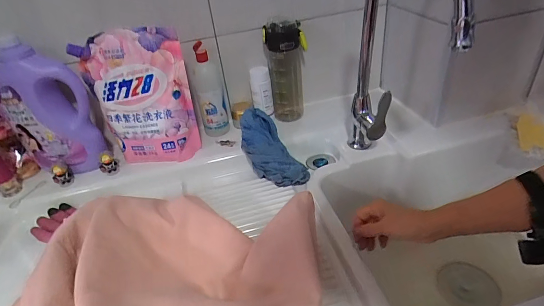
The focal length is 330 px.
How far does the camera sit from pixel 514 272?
653 millimetres

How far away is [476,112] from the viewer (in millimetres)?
720

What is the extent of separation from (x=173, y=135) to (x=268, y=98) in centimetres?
23.2

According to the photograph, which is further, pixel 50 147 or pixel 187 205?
pixel 50 147

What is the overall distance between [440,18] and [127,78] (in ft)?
1.967

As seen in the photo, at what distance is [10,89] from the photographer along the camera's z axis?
24.38 inches

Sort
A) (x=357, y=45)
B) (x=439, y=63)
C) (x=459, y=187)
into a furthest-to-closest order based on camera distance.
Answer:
(x=357, y=45)
(x=459, y=187)
(x=439, y=63)

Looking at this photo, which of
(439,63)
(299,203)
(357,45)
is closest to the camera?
(299,203)

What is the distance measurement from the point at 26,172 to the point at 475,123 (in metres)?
0.996

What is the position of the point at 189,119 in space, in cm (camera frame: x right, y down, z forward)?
(-17.4, -7.1, 70.1)

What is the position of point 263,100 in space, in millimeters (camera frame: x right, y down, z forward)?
(-21, -122, 777)

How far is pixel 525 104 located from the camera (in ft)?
2.327

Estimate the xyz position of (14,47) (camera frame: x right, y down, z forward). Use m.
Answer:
(-0.474, -0.194, 0.614)

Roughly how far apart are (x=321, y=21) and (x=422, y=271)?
569 mm

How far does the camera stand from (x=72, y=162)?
2.321 ft

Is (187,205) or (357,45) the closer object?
(187,205)

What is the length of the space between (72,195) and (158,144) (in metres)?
0.207

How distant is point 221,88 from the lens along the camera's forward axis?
740mm

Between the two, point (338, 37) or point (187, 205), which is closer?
point (187, 205)

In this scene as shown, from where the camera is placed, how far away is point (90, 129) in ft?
2.282

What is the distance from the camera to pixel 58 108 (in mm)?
658

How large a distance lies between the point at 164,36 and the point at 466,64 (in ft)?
1.903

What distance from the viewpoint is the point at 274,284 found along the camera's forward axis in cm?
39.7
